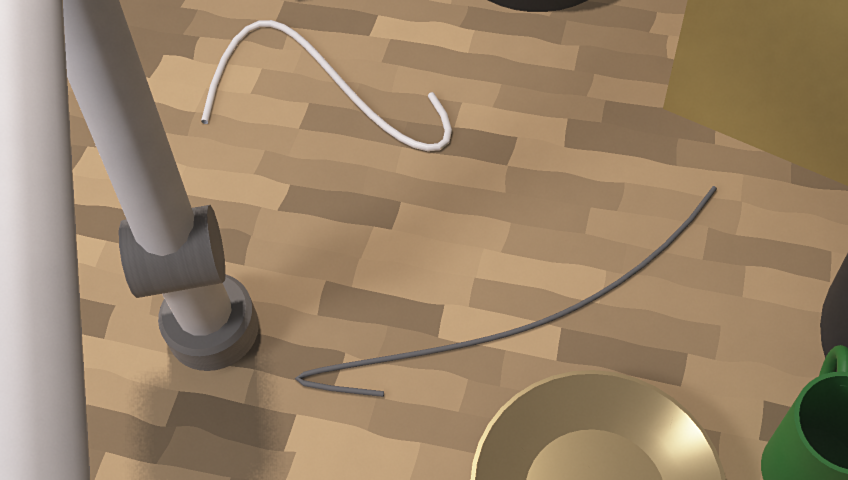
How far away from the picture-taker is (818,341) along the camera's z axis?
801 mm

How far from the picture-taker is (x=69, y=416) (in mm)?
359

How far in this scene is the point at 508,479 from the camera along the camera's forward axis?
2.453 feet

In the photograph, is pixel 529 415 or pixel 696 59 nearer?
pixel 529 415

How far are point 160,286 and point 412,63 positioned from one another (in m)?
0.364

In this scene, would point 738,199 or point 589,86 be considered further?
point 589,86

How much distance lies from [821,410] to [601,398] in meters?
0.153

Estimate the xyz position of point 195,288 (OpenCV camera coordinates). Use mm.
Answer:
(-161, 34, 735)

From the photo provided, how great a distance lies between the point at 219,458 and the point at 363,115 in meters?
0.333

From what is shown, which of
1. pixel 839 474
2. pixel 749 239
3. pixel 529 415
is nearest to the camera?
pixel 839 474

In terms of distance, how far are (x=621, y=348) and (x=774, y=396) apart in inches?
4.62

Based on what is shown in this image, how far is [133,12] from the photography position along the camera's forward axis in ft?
3.343

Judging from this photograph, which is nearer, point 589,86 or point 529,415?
point 529,415

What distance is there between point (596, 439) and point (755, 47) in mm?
326

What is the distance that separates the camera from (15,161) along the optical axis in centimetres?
39.2

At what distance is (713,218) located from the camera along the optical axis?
33.96 inches

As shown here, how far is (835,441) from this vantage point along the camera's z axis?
2.477ft

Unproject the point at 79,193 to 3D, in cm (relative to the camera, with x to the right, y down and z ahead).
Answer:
(-30.0, -4.1, 91.0)

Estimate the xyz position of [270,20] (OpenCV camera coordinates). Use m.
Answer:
(-0.146, -0.209, 0.996)

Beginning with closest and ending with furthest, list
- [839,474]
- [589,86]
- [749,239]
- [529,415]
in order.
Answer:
1. [839,474]
2. [529,415]
3. [749,239]
4. [589,86]

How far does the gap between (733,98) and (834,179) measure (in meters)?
0.110

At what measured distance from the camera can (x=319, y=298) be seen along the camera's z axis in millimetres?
843

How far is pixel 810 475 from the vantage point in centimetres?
67.6
